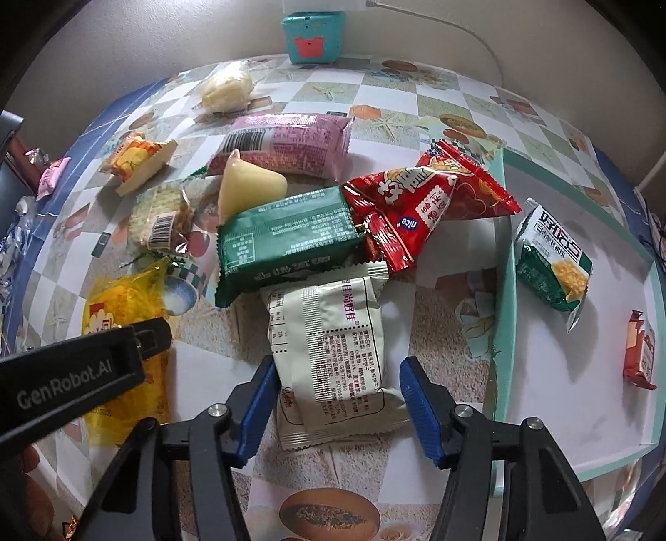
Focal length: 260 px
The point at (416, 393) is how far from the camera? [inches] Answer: 3.4 in.
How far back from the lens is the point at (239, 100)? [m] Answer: 0.195 m.
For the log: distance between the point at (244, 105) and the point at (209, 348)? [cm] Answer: 24.7 cm.
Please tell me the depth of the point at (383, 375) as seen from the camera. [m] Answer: 0.107 m.
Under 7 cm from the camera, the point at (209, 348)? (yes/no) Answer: No.
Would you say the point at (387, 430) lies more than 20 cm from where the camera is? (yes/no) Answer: No.
